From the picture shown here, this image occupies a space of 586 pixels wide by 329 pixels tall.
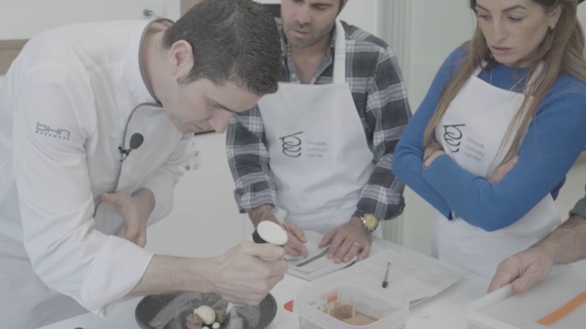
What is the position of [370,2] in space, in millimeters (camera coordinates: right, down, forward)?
(396, -825, 3122)

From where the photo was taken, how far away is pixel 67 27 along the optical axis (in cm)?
137

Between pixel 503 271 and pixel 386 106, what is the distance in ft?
2.34

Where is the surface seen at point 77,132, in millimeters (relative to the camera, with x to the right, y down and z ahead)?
(-446, -66, 1265)

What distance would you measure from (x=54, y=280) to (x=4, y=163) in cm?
36

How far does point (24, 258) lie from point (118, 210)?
28cm

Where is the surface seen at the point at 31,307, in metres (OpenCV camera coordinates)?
(-0.65, 0.36, 1.54)

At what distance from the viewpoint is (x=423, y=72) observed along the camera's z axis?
311 centimetres

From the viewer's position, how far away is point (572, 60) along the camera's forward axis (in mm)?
1524

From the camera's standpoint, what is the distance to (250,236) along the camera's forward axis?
10.5ft

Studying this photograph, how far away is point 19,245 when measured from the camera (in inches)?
58.8

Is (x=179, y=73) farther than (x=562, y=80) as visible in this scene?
No

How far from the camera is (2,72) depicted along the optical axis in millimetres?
2271

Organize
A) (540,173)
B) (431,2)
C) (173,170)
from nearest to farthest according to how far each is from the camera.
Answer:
(540,173) < (173,170) < (431,2)

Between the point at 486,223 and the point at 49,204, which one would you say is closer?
the point at 49,204

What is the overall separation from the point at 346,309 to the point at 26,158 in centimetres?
70

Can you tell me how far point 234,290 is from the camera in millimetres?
1217

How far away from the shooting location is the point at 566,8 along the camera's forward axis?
151 centimetres

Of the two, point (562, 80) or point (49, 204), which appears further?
point (562, 80)

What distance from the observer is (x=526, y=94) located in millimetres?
1539

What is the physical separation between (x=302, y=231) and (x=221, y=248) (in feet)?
4.94

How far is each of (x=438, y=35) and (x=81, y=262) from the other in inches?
90.8

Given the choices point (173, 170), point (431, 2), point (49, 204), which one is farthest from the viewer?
point (431, 2)
